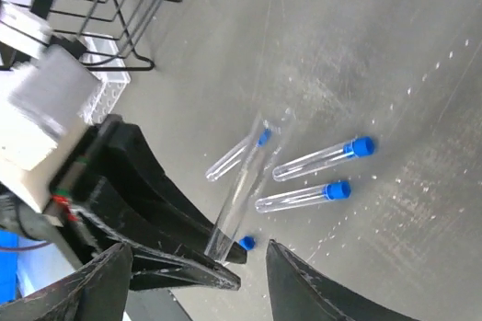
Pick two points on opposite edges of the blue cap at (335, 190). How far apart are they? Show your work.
Physical size ≈ 1.8 cm
Opposite edges: (324, 192), (349, 189)
Size in pixels = √((349 − 324)² + (192 − 189)²) = 25 px
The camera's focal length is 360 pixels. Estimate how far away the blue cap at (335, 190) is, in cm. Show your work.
Distance = focal length × physical size ÷ size in pixels = 360 × 1.8 ÷ 25 = 25.9 cm
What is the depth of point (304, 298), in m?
0.09
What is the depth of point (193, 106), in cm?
37.7
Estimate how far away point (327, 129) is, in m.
0.27
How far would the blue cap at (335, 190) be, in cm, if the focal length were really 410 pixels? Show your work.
Distance = focal length × physical size ÷ size in pixels = 410 × 1.8 ÷ 25 = 29.5 cm
